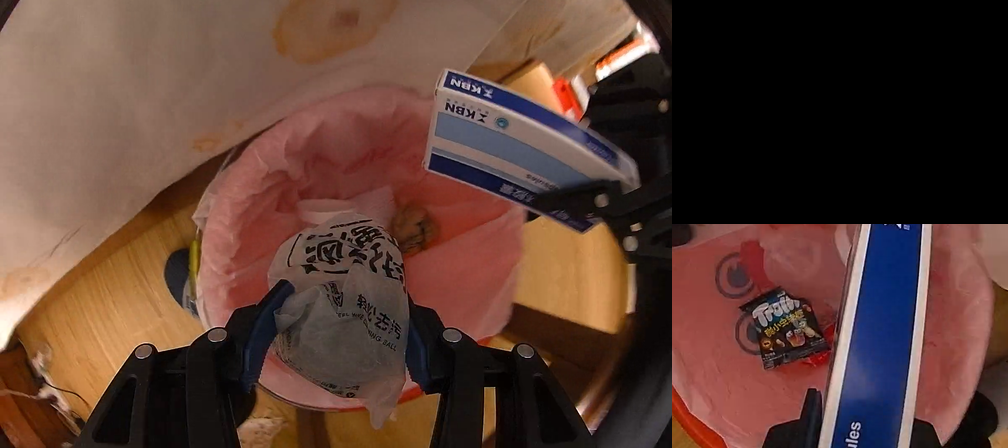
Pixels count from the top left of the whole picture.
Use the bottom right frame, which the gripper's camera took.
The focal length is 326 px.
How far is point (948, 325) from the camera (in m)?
0.207
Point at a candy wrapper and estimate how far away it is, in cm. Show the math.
Position in the image: (786, 332)
Endpoints: (770, 290), (797, 360)
Size in pixels = sqrt((797 - 770)^2 + (360 - 290)^2) = 75 px
True size ≈ 8.5 cm
Depth = focal length * true size / size in pixels = 326 * 8.5 / 75 = 36.9 cm
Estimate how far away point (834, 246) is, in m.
0.353
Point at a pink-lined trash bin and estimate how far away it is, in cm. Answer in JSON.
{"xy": [960, 338], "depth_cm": 19.4}
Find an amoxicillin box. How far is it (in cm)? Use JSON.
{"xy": [876, 369], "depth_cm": 7.8}
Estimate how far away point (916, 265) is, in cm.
9.1
